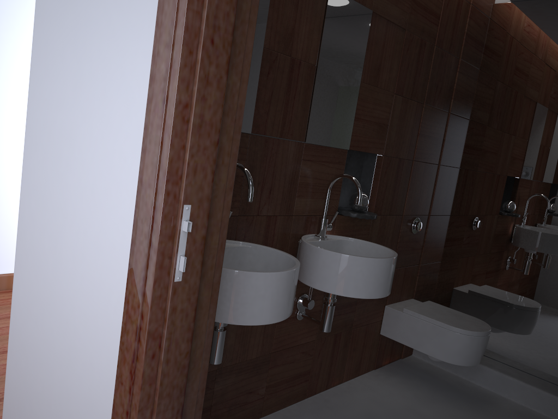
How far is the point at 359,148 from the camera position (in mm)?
2349

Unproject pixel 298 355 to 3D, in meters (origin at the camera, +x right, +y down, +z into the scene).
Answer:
(0.10, 0.70, 2.34)

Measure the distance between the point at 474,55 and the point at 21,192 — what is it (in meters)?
2.69

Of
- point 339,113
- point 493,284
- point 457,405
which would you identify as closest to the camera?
point 339,113

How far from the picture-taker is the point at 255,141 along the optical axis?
186cm

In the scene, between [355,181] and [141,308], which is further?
[355,181]

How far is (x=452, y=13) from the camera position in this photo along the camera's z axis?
2.71 m

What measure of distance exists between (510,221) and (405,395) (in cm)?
123

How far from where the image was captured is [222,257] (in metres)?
0.95

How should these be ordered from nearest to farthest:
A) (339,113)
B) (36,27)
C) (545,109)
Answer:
(36,27) → (339,113) → (545,109)

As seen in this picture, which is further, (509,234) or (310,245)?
(509,234)

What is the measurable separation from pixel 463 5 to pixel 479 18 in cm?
23

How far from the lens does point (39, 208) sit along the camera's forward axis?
130cm

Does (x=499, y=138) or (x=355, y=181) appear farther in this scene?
(x=499, y=138)

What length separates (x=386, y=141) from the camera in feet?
8.23

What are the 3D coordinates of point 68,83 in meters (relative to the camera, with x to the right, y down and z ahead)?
(-0.51, -0.31, 1.18)

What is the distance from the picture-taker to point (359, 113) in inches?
90.3

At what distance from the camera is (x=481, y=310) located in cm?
308

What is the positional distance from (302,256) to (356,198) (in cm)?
52

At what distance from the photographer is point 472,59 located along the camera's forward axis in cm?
299

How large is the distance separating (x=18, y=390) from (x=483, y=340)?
219 cm

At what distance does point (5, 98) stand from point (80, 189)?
2392 mm

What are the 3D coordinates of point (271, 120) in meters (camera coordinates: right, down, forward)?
(-0.03, -0.35, 1.89)
